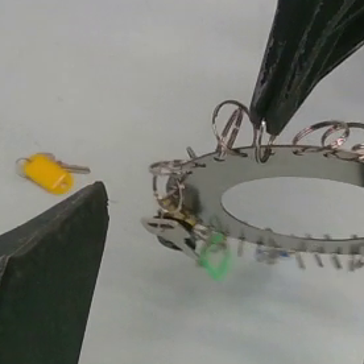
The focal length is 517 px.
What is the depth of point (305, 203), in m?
0.434
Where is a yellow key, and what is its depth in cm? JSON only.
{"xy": [46, 173], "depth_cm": 43.1}
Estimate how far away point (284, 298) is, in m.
0.379
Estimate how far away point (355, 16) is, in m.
0.191
